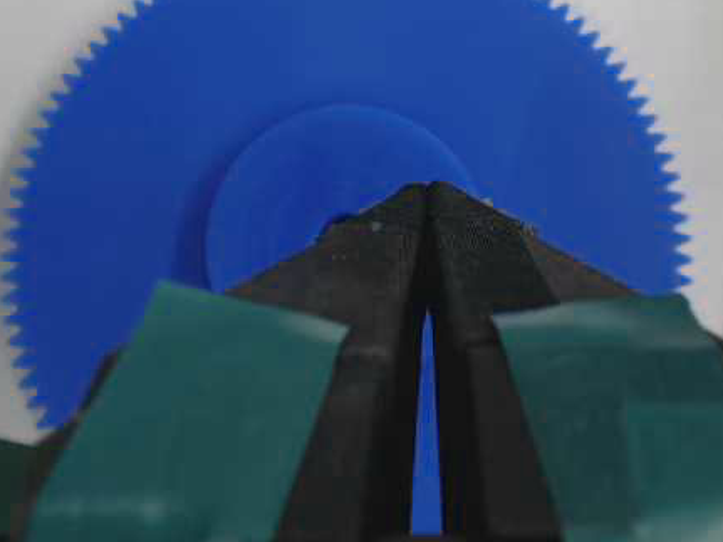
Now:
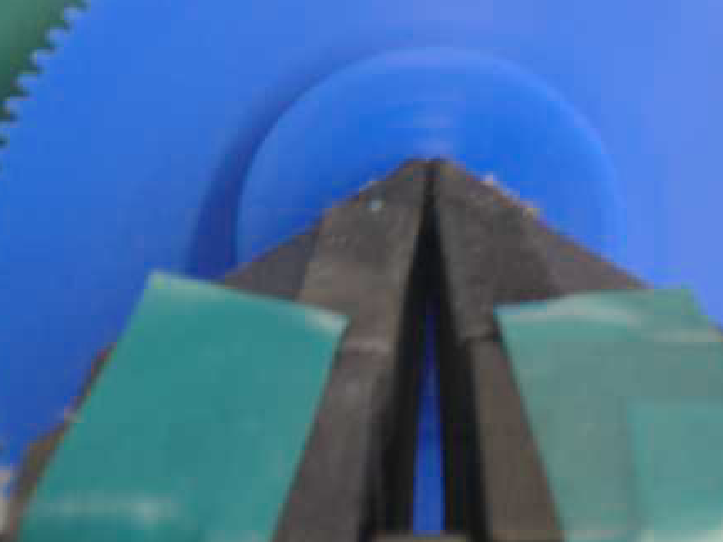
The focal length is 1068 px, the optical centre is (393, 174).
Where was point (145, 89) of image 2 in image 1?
out of view
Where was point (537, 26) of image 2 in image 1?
out of view
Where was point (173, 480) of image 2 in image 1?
on the gripper
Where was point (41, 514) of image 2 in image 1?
on the gripper
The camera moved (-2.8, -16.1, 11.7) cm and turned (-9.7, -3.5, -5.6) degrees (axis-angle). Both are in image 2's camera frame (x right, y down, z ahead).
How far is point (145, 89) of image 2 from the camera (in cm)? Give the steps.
Match in image 1: out of view, so can't triangulate
Depth: about 15.2 cm
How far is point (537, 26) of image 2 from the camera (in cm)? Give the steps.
Match in image 1: out of view, so can't triangulate
Depth: about 15.3 cm
